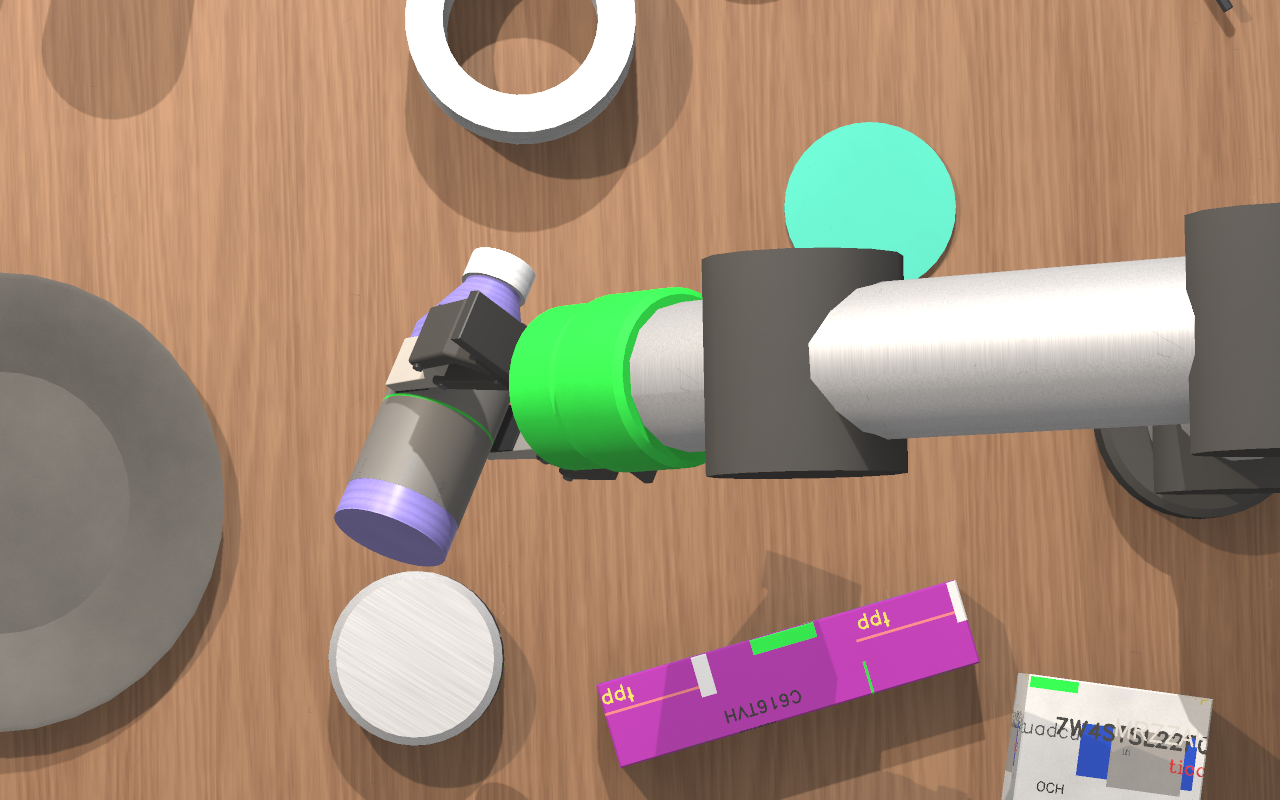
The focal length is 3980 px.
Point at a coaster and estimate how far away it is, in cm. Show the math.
Position in the image: (872, 195)
Endpoints: (793, 171), (954, 218)
Apparent span = √((954 − 793)² + (218 − 171)²) = 168 px
Actual span ≈ 8.4 cm
Depth = focal length × actual span ÷ apparent span = 3980 × 8.4 ÷ 168 = 199.0 cm
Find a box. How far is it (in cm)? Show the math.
Position in the image: (788, 673)
Endpoints: (608, 726), (967, 621)
Apparent span = √((967 − 608)² + (726 − 621)²) = 374 px
Actual span ≈ 18.2 cm
Depth = focal length × actual span ÷ apparent span = 3980 × 18.2 ÷ 374 = 193.7 cm
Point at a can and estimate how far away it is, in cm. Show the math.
Position in the image: (416, 658)
Endpoints: (377, 736), (455, 580)
Apparent span = √((455 − 377)² + (736 − 580)²) = 174 px
Actual span ≈ 8.5 cm
Depth = focal length × actual span ÷ apparent span = 3980 × 8.5 ÷ 174 = 194.4 cm
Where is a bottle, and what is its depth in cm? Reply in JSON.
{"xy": [431, 442], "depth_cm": 170.2}
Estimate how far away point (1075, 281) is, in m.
1.47
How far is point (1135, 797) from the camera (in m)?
1.91
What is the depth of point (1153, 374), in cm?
143.7
